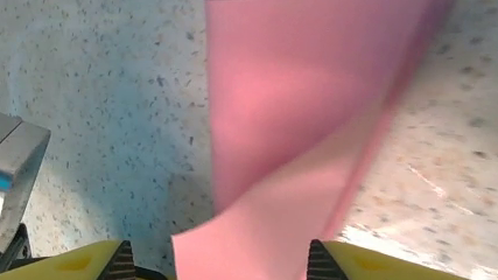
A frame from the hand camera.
How far should you strafe to line up with the pink paper sheet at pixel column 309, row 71? Use a full sentence.
Seen from the wrist camera, the pink paper sheet is offset from the fingertips by 2.9cm right.
Tell me whether the jaws would still fall short of the pink paper sheet once pushed 5cm along their axis. Answer yes or no.
Yes
